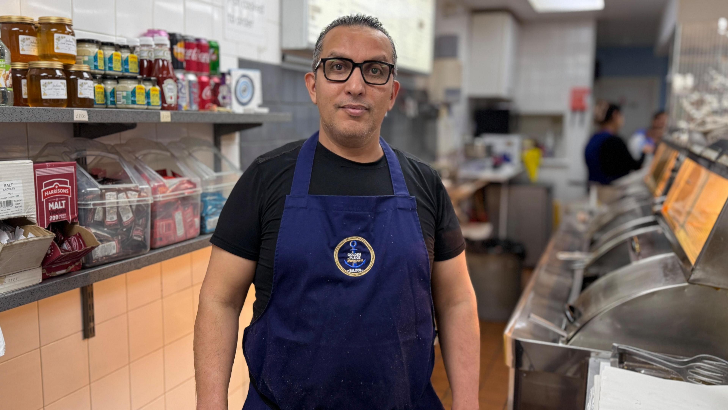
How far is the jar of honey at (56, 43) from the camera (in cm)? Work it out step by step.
Edge pixels: (64, 17), (64, 64)
Physical span ≈ 12.5 cm
Span in pixels = 64 − 17 = 47 px
Focal length ≈ 570 px
Distance from the camera = focal length × physical span ÷ span in pixels = 570 × 12.5 ÷ 47 = 151.6 cm
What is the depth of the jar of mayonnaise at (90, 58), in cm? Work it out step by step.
Edge pixels: (92, 38), (92, 73)
Physical span ≈ 10.1 cm
Span in pixels = 73 − 38 = 35 px
Distance from the camera = focal length × physical span ÷ span in pixels = 570 × 10.1 ÷ 35 = 164.5 cm
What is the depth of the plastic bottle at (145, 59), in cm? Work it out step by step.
Edge pixels: (146, 36), (146, 77)
Physical span ≈ 13.4 cm
Span in pixels = 77 − 36 = 41 px
Distance from the camera = focal length × physical span ÷ span in pixels = 570 × 13.4 ÷ 41 = 186.3 cm
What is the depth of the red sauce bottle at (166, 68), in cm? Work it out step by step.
Edge pixels: (156, 35), (171, 110)
Physical span ≈ 25.7 cm
Span in pixels = √((171 − 156)² + (110 − 35)²) = 76 px
Distance from the camera = focal length × physical span ÷ span in pixels = 570 × 25.7 ÷ 76 = 192.8 cm
